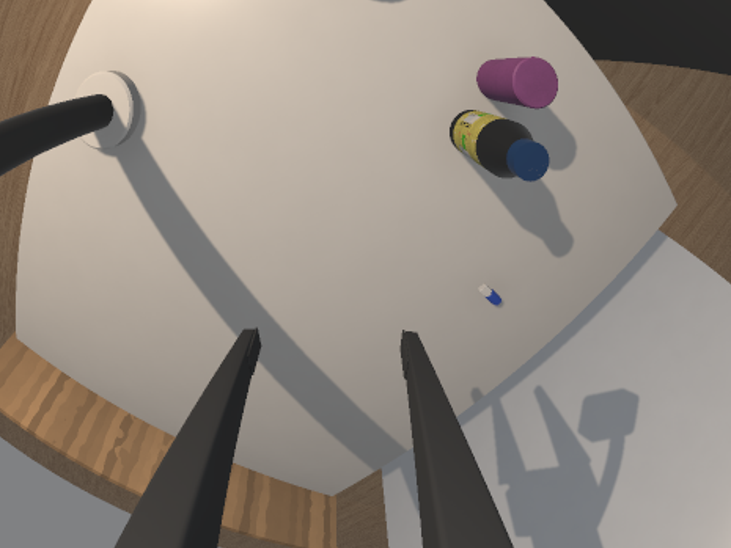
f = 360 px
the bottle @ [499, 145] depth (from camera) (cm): 25
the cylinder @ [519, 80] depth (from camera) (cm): 24
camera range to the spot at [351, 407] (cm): 56
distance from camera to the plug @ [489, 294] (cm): 44
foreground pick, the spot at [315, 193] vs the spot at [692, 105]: spot at [315, 193]
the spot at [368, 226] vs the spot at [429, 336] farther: spot at [429, 336]
